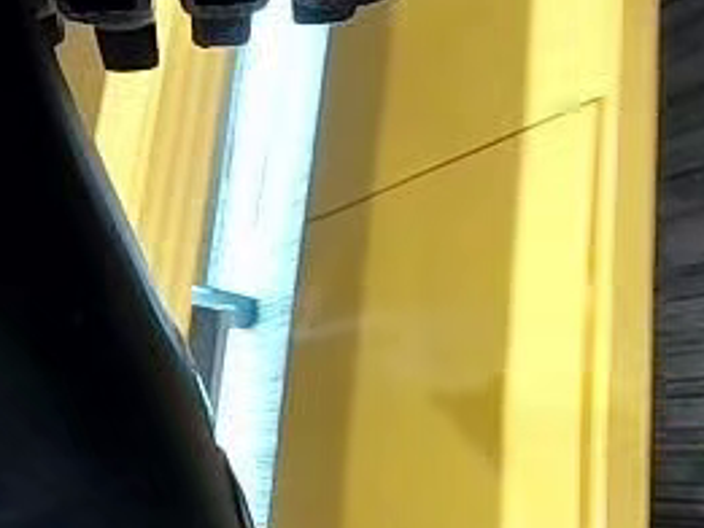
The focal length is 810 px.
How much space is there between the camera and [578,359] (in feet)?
2.271

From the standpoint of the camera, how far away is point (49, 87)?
2.55 inches

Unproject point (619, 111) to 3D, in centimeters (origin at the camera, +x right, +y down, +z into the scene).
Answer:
(20.7, -12.5, 73.8)

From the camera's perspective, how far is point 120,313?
2.93 inches

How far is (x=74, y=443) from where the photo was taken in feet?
0.236

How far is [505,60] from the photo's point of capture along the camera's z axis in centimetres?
85.0

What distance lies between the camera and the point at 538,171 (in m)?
0.776

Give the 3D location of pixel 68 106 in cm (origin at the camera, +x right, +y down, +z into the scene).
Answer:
(-2.4, -1.4, 6.8)

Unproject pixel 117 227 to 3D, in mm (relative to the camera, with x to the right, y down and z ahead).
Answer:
(-22, -4, 75)

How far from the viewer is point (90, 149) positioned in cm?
7.1

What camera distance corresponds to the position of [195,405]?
8.8 centimetres

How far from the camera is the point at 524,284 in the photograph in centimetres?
75.7
